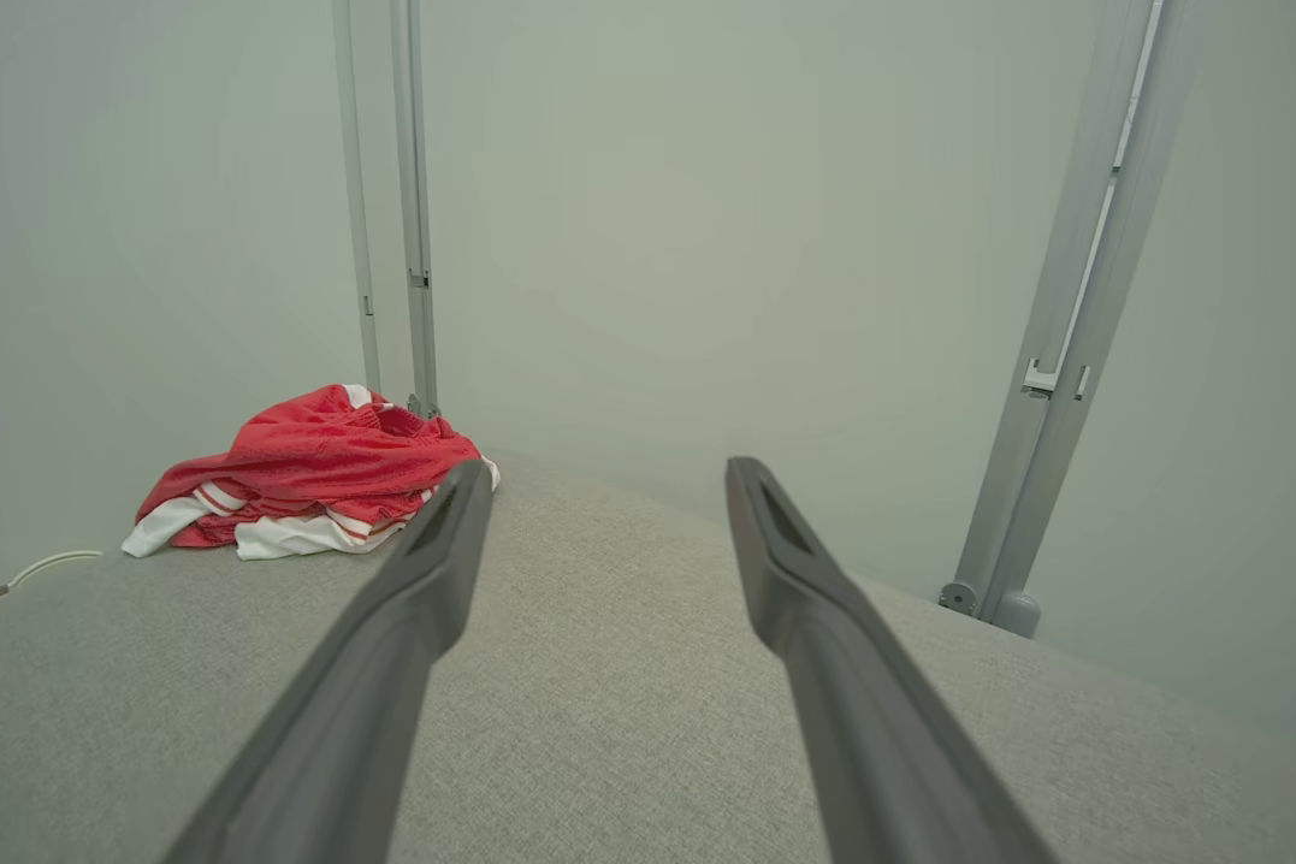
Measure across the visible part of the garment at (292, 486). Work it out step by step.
Real size ≈ 11.6 cm
Edge pixels: (250, 419), (331, 549)
Size in pixels = sqrt((331 - 250)^2 + (549 - 419)^2) = 153 px
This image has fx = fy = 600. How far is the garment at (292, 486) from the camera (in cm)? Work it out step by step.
Depth = focal length * real size / size in pixels = 600 * 11.6 / 153 = 45.5 cm
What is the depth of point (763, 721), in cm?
30.8
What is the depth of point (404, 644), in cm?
7.5
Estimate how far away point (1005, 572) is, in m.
0.651
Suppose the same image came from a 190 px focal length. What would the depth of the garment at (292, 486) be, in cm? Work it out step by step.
Depth = focal length * real size / size in pixels = 190 * 11.6 / 153 = 14.4 cm
